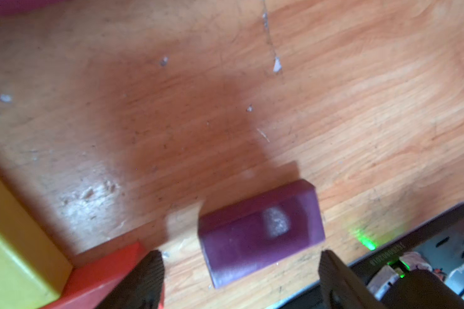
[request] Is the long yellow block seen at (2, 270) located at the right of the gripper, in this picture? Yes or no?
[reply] No.
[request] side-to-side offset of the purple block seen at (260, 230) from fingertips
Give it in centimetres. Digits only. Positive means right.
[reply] 1.0
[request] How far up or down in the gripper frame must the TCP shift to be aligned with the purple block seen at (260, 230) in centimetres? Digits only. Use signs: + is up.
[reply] 0.7
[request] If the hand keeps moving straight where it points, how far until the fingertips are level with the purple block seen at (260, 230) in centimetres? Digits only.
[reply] 1.0
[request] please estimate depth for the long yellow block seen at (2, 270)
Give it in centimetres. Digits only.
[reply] 7.2
